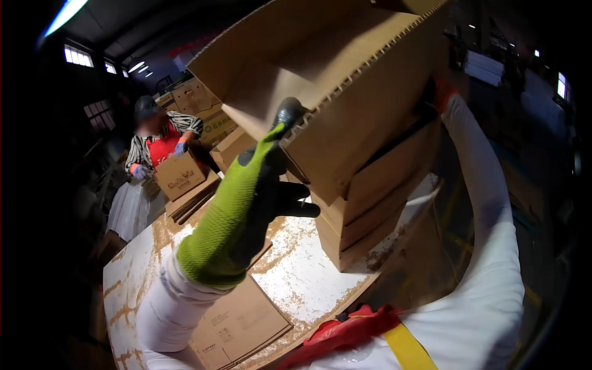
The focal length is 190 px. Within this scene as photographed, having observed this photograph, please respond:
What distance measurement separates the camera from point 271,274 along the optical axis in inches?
28.93

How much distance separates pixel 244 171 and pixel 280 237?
80.0 centimetres

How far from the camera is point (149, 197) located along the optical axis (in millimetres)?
3127

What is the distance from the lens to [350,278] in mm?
646

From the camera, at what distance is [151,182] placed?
2.96 meters

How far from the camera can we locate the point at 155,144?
104.8 cm

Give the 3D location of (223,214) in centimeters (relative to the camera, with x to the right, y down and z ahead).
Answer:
(-4.5, 2.2, 10.9)

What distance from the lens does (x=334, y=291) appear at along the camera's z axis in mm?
625

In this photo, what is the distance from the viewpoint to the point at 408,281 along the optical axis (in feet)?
4.24

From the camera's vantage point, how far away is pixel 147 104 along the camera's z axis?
2.824 feet

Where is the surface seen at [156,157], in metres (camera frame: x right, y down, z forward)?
(-1.008, -0.154, 1.071)

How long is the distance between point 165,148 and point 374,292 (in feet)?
6.34

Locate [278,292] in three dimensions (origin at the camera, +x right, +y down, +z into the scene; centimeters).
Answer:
(-7.5, 45.8, 67.0)

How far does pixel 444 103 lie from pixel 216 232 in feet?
1.29

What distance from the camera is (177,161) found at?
97.5 cm
